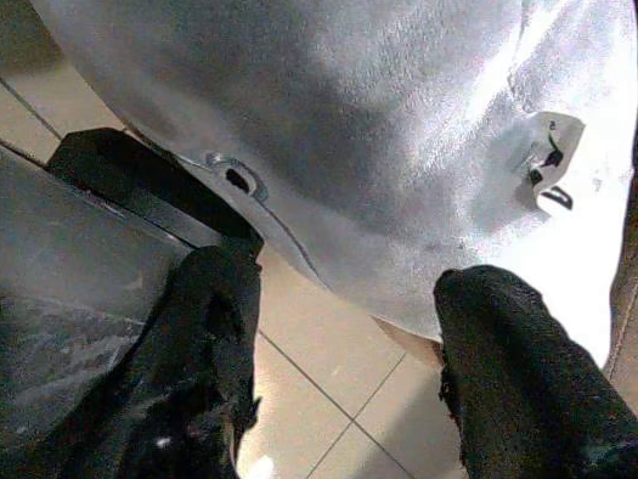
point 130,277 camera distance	2.8 inches
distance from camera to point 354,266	5.2 inches
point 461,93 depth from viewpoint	4.1 inches
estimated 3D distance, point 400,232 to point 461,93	1.4 inches
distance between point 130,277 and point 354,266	2.8 inches
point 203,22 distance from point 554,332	3.1 inches
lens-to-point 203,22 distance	3.5 inches
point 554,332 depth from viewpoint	2.9 inches
